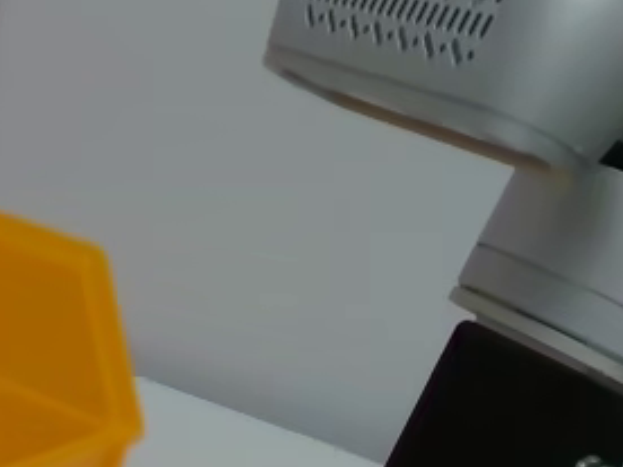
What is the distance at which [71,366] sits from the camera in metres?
0.489

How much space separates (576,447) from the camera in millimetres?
325

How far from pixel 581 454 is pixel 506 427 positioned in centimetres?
1.7

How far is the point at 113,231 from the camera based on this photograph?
838 millimetres

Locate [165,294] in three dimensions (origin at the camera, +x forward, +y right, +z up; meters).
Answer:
(0.838, -0.088, -0.038)

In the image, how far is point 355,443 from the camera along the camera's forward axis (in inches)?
32.79

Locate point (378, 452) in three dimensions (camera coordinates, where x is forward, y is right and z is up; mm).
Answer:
(835, 39, -130)

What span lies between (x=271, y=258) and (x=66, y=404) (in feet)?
1.139

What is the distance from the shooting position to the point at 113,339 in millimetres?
495

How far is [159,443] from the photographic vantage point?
0.708m

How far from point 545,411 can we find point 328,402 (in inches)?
20.18

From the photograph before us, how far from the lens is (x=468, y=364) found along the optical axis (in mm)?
334

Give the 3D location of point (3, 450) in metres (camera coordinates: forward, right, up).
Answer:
(0.492, -0.111, -0.079)

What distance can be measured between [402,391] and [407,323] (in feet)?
0.133

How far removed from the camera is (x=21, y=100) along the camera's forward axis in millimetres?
836

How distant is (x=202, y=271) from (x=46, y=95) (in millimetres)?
145

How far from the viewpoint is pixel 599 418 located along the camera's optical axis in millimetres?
325
